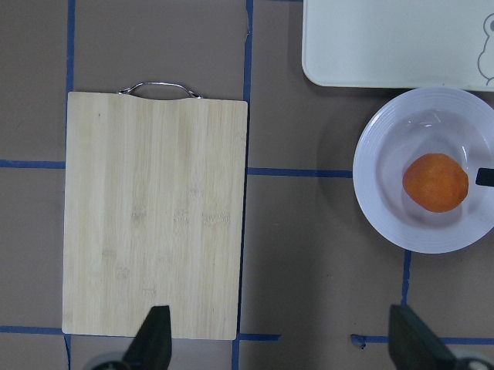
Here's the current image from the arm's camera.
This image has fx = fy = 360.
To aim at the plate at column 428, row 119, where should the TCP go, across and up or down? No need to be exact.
23 centimeters right / 11 centimeters up
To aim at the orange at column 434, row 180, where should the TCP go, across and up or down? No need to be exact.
22 centimeters right / 3 centimeters up
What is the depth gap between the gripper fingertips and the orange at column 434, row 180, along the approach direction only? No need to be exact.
About 29 centimeters
